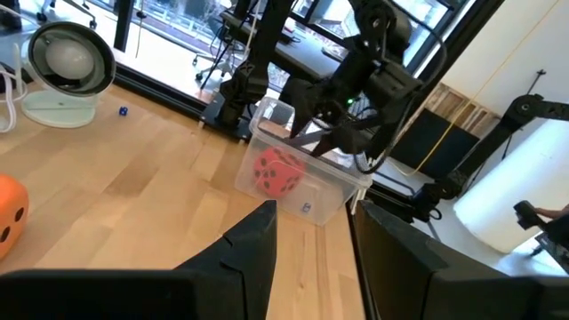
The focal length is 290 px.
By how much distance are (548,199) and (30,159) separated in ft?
12.100

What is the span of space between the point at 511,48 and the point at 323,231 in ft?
12.072

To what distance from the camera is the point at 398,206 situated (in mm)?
868

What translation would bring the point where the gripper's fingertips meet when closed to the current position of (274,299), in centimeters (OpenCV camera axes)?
(-3.0, 18.9, 33.1)

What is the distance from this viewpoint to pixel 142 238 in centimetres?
41.1

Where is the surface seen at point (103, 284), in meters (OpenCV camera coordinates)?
(-0.024, 0.016, 0.036)

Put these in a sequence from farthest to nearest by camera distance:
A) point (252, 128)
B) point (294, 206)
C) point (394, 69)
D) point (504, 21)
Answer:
point (504, 21), point (294, 206), point (252, 128), point (394, 69)

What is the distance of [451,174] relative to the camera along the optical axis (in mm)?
814

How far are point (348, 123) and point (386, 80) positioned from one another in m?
0.086

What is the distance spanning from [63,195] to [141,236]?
124 mm

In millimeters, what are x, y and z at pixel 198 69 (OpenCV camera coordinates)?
(-992, -1049, 3204)

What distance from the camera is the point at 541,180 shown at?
8.823 ft

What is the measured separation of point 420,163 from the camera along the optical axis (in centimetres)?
379.9

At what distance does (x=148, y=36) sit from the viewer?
3.192 meters

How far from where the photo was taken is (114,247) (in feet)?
1.255

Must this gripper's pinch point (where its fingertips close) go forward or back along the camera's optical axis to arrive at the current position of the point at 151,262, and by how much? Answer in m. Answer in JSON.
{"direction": "forward", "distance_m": 0.282}

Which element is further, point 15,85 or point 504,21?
point 504,21

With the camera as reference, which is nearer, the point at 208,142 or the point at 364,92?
the point at 364,92

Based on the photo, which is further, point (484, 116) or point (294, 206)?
point (484, 116)

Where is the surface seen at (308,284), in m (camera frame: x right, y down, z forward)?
(0.035, 0.208, 0.492)

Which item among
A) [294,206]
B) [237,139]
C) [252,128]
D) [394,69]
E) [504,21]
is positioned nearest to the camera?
[394,69]

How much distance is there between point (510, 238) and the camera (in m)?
3.008

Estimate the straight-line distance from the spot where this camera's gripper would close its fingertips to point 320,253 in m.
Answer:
0.485

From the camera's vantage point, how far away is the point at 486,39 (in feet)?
10.204

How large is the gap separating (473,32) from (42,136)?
0.816 meters

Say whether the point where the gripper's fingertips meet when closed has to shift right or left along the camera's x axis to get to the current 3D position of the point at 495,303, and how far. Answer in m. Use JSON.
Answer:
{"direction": "right", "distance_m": 0.021}

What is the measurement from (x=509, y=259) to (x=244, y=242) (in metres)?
4.085
